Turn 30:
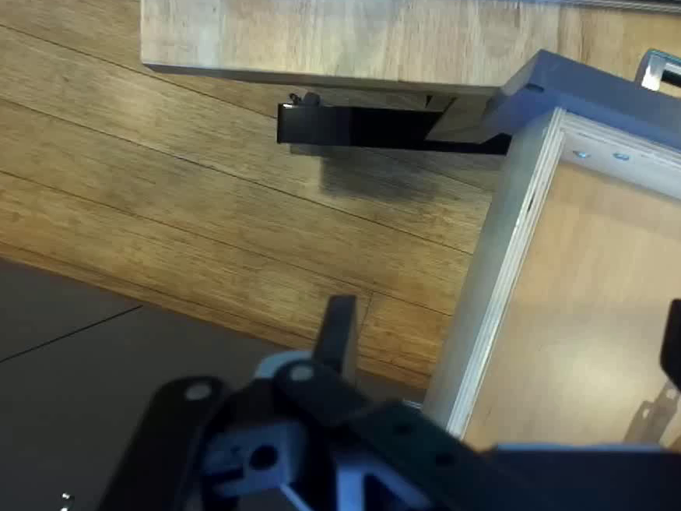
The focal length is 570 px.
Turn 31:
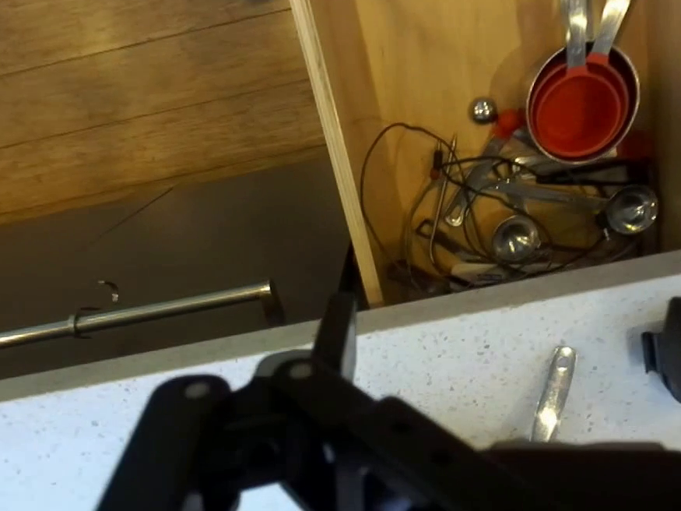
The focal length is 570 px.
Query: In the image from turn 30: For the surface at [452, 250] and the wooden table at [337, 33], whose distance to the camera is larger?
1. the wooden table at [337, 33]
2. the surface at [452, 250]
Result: 2
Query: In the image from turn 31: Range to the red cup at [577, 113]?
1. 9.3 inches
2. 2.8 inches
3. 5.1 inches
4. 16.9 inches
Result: 4
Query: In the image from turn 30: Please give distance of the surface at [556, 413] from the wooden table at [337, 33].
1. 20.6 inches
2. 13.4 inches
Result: 2
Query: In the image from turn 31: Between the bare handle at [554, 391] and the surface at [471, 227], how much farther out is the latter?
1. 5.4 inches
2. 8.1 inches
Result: 1
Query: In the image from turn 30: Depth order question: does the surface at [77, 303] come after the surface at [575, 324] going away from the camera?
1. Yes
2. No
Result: 1
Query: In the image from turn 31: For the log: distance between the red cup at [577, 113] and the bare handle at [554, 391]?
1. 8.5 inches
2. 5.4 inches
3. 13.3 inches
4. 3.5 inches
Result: 1
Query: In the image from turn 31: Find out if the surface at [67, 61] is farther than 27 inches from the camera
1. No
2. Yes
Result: 2
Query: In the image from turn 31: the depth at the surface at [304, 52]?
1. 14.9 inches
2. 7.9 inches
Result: 1
